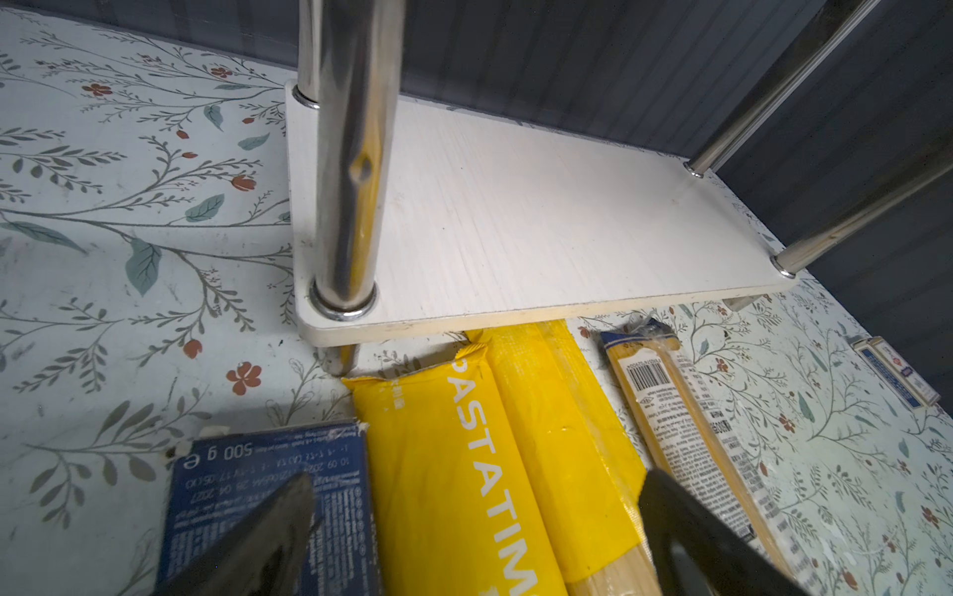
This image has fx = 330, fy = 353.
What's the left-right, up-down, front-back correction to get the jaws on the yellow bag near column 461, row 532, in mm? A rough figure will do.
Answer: Left: 7mm, down: 71mm and forward: 29mm
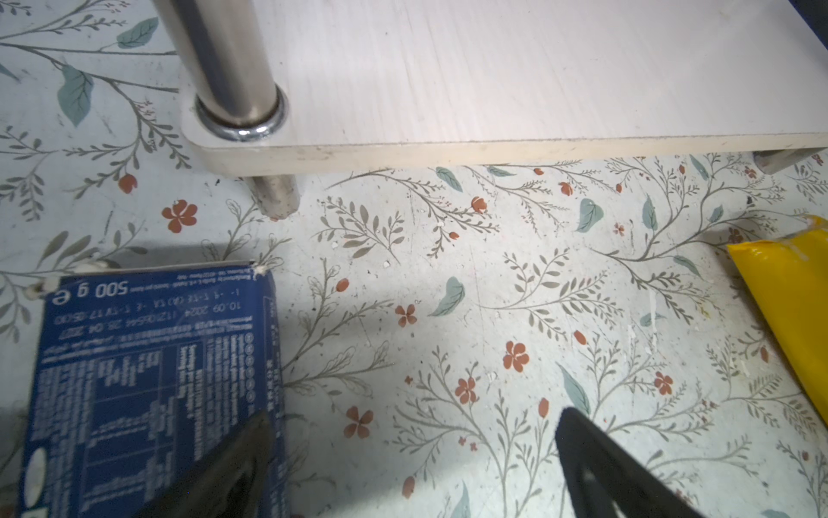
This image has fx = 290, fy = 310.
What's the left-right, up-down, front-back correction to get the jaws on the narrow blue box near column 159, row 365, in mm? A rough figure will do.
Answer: Left: 89mm, up: 11mm and forward: 13mm
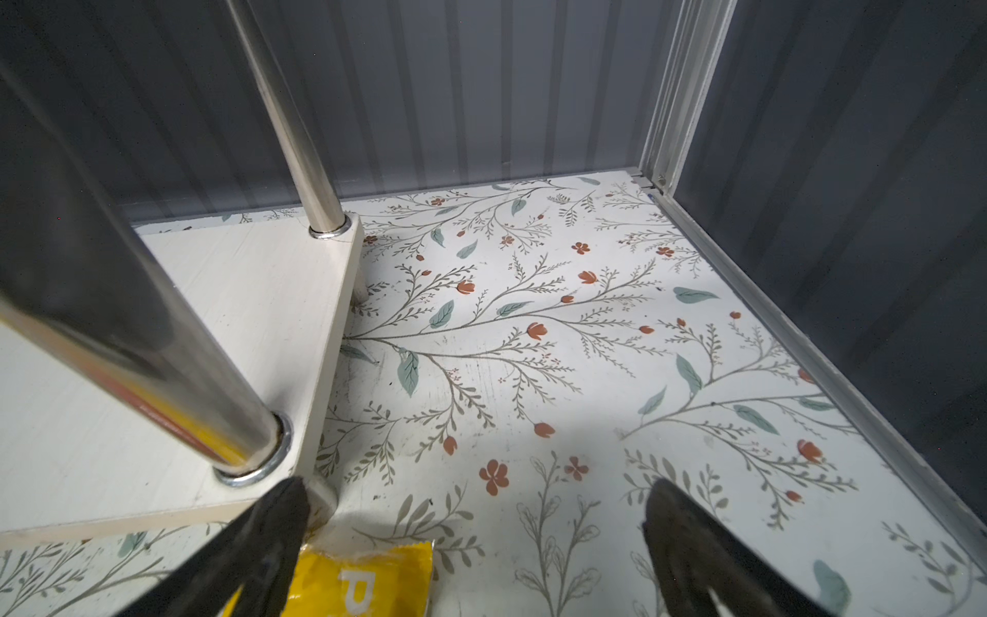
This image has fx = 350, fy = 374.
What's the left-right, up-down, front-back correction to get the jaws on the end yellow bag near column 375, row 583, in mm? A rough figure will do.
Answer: Left: 44mm, down: 77mm and forward: 19mm
